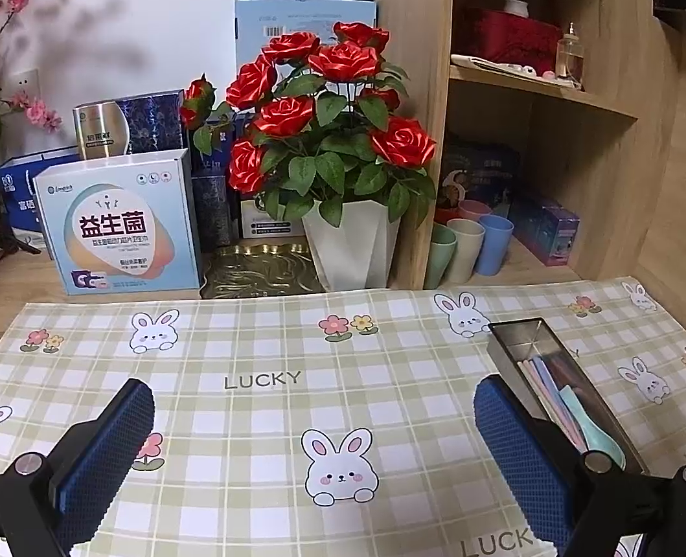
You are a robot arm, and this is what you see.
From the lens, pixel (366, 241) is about 0.583m away.
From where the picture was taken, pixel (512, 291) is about 0.655m away.
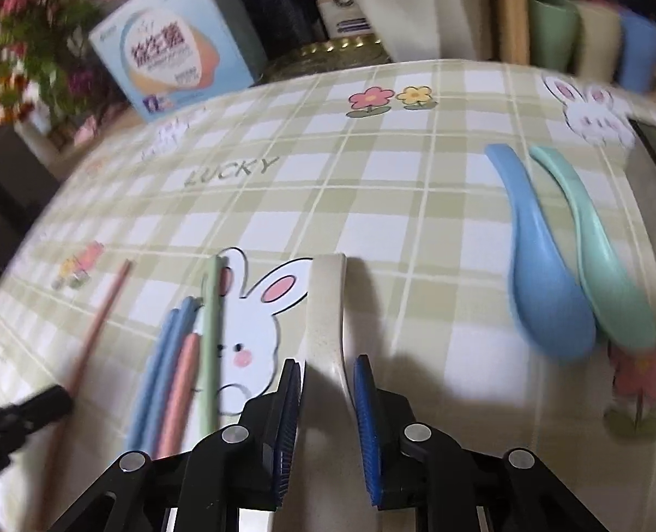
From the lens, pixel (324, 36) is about 0.517m away.
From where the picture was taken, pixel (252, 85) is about 0.442m away.
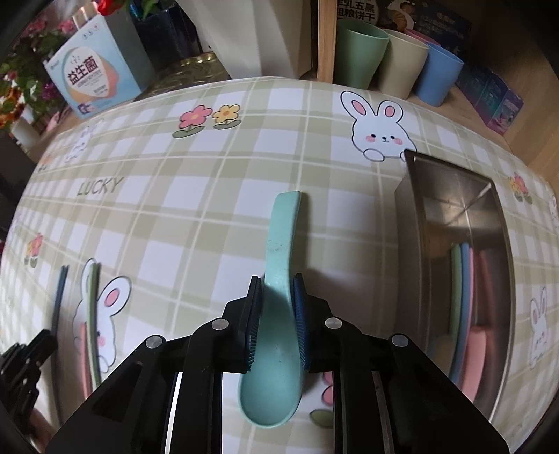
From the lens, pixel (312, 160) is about 0.167m away.
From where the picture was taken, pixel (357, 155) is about 0.167m away.
